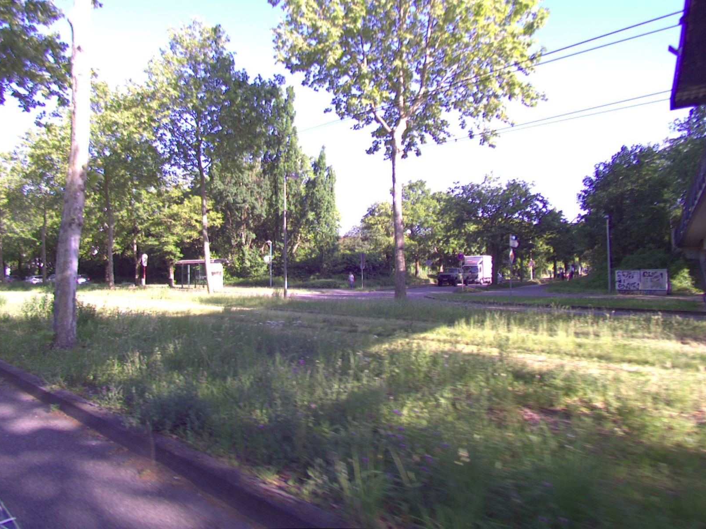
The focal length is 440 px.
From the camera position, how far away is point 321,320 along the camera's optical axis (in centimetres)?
1154

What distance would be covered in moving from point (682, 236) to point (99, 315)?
1359 inches

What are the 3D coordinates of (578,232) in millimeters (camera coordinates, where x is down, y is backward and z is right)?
(-2491, -36130, 17700)

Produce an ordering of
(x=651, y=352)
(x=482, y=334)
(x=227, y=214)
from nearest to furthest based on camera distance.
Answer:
1. (x=651, y=352)
2. (x=482, y=334)
3. (x=227, y=214)

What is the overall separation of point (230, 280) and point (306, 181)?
16336mm

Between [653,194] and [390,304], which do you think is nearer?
[390,304]

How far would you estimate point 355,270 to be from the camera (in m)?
47.7

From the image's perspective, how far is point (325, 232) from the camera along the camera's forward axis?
44.6 meters

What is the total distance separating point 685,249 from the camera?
33.6 meters

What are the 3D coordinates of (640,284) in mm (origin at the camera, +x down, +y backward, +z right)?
(1112, -25894, 16014)

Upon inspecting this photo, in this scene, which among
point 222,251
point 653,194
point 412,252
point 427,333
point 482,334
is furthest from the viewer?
point 412,252

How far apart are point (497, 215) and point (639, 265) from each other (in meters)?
10.9

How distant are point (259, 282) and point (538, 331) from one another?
38.0 m

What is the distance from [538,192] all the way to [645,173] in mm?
8064

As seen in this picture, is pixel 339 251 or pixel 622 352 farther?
pixel 339 251

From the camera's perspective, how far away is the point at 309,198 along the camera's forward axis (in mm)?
46199

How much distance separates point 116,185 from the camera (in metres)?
32.8

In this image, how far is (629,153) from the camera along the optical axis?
36759 mm

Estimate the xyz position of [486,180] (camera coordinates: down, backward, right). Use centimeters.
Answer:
(-760, -4216, 1242)

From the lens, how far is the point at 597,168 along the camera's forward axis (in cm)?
3610

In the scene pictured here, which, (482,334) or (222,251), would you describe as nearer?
(482,334)

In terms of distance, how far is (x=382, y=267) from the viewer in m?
50.0

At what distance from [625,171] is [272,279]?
32.1m
